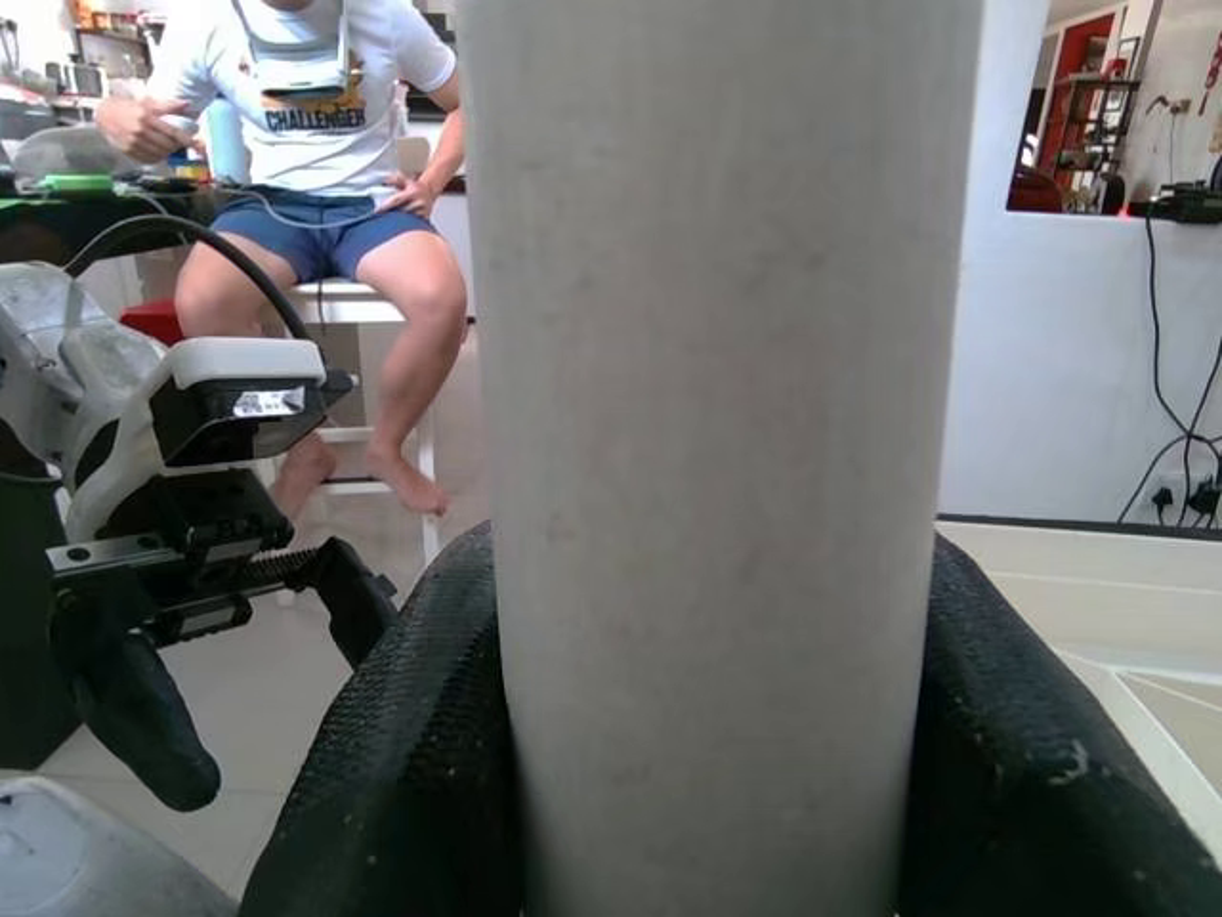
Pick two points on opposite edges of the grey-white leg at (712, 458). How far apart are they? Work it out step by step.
Real size: about 3.4 cm
Opposite edges: (489, 458), (940, 458)
Size in pixels = 940 - 489 = 451 px
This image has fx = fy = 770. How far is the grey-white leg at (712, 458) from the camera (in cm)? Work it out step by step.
Depth = focal length * real size / size in pixels = 770 * 3.4 / 451 = 5.8 cm
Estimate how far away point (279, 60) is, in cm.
131.1
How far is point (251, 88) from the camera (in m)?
1.335
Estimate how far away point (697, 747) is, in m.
0.056
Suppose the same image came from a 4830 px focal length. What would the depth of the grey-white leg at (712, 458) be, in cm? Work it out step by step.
Depth = focal length * real size / size in pixels = 4830 * 3.4 / 451 = 36.4 cm
